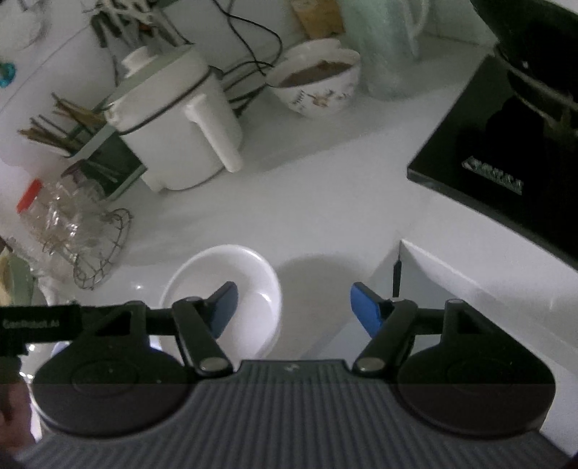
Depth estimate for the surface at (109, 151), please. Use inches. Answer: It's roughly 16.3 inches from the lens.
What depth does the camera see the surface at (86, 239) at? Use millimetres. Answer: About 291 millimetres.
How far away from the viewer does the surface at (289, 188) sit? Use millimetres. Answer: Its depth is about 312 millimetres.
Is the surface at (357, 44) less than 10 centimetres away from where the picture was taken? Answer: no
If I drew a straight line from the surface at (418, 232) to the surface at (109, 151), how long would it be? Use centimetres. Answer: I'd say 53.0 centimetres.
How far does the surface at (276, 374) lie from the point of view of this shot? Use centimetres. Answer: Depth: 5.0 centimetres.
